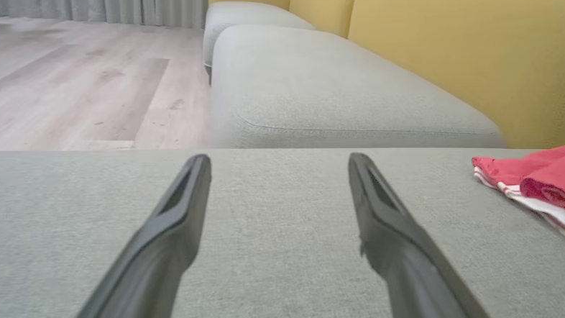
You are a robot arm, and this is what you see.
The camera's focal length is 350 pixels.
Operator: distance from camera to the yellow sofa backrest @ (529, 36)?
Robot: approximately 672 mm
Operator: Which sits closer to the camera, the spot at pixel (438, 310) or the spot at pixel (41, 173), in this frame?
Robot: the spot at pixel (438, 310)
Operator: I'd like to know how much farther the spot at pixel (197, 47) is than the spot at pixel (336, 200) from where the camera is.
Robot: approximately 2222 mm
